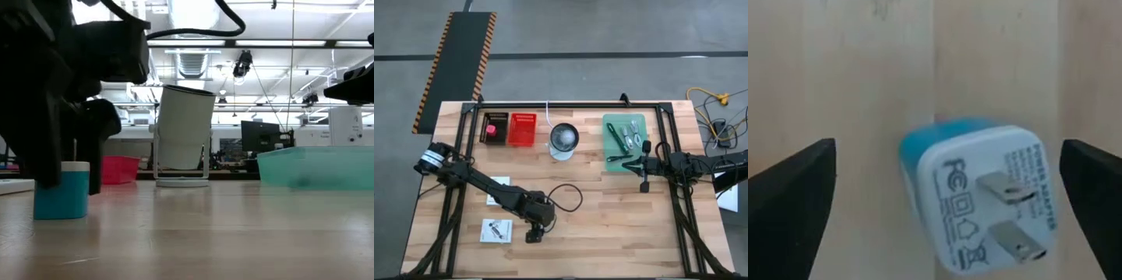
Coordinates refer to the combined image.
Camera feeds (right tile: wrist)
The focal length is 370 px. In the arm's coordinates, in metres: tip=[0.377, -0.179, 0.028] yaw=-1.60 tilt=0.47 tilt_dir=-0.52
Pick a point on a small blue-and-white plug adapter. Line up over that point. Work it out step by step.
Small blue-and-white plug adapter: at (981, 192)
Where the gripper would land: (951, 155)
Gap right in the image ≈ 0.004 m
Gap up in the image ≈ -0.008 m
Image right, in the arm's axes = (cos(yaw), sin(yaw)) = (cos(-1.60), sin(-1.60)) = (-0.029, -1.000)
Image up, in the arm's axes = (-sin(yaw), cos(yaw)) = (1.000, -0.029)
Move = gap right × image right + gap up × image up = 0.004 × (-0.029, -1.000) + (-0.008) × (1.000, -0.029) = (-0.008, -0.004) m
Target = tip + move = (0.377, -0.179) + (-0.008, -0.004) = (0.369, -0.183) m
Length of the move = √((-0.008)² + (-0.004)²) = 0.009 m
Lined up before moving (within 0.02 m)? 0.009 < 0.02, so yes
